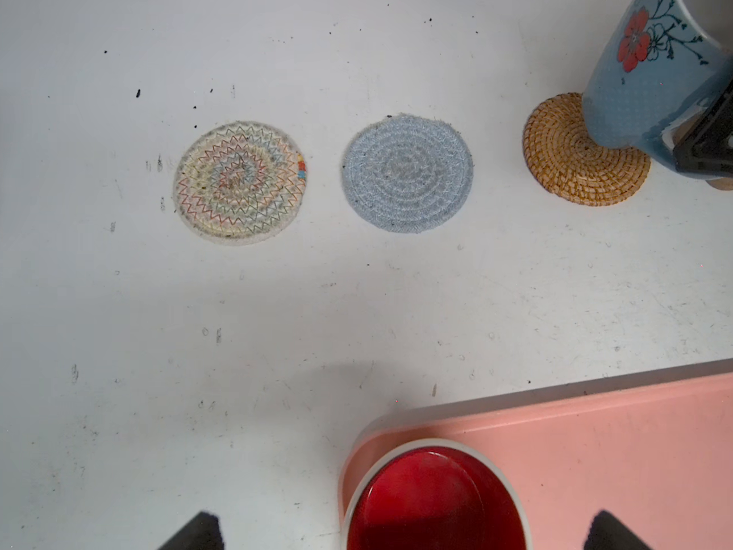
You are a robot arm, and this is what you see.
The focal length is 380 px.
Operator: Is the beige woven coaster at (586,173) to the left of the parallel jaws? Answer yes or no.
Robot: No
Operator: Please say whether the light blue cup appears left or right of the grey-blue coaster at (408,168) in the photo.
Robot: right
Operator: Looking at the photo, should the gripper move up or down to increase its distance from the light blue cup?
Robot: down
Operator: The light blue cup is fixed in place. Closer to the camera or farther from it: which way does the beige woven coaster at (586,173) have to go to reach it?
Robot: closer
